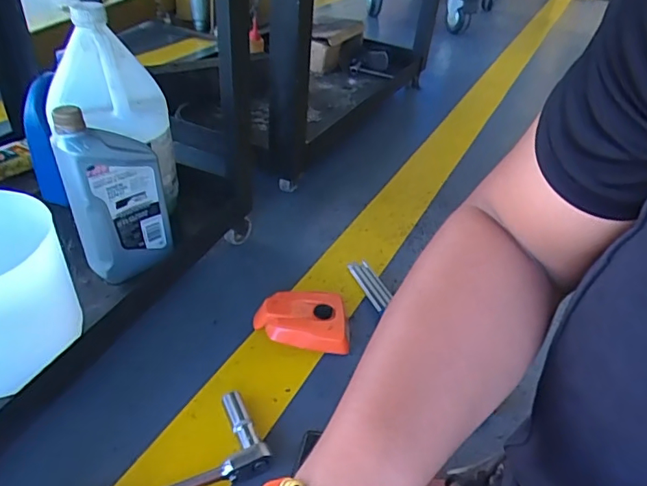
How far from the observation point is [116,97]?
25.17 inches

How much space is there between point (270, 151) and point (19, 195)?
0.458m

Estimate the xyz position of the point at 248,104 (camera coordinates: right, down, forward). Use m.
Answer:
(-0.167, -0.307, 1.115)

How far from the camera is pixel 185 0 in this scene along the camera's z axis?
2.461 meters

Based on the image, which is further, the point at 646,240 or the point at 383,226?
the point at 383,226

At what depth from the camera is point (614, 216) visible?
0.249 metres

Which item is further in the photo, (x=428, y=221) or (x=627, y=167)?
(x=428, y=221)

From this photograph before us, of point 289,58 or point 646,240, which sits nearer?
point 646,240

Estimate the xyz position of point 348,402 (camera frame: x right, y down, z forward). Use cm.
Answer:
(1.4, 8.7, 27.5)

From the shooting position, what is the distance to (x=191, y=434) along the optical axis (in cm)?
57.2

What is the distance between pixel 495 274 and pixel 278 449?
0.373 meters

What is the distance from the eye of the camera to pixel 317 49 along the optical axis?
134.1 centimetres

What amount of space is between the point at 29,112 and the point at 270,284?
43.1cm

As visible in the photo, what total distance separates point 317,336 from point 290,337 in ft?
0.118

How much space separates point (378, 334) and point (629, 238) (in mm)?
143

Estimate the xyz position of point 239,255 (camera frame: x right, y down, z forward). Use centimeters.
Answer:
(-13.9, 2.0, 82.3)

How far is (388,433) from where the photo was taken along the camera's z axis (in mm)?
247

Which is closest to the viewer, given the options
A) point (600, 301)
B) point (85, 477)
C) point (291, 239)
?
point (600, 301)

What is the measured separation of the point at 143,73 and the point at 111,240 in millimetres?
234

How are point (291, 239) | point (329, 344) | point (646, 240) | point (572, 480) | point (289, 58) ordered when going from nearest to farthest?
point (646, 240) < point (572, 480) < point (329, 344) < point (289, 58) < point (291, 239)

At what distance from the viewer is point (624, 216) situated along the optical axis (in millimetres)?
247

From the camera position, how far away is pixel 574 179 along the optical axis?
0.252m

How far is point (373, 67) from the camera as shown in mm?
1355
